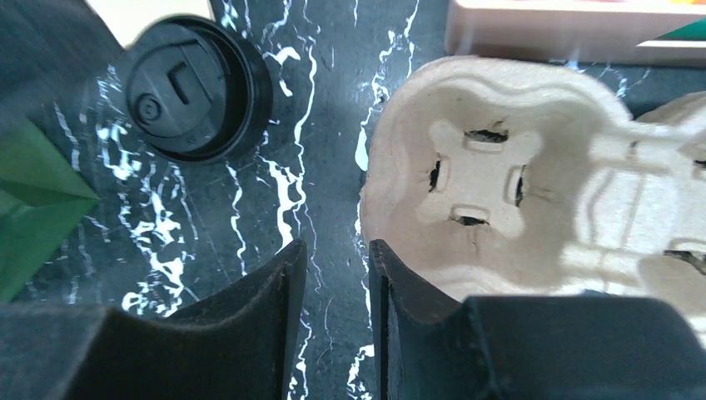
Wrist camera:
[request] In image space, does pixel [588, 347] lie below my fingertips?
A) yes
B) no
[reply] A
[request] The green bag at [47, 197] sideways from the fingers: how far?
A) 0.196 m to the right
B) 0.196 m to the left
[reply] B
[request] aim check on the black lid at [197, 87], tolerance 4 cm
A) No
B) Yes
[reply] A
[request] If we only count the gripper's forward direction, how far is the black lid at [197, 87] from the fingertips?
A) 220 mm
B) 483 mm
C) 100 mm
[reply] C
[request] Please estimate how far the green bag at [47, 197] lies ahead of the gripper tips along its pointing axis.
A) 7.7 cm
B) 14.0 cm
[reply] A
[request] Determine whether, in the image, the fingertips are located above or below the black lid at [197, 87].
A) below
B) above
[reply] A
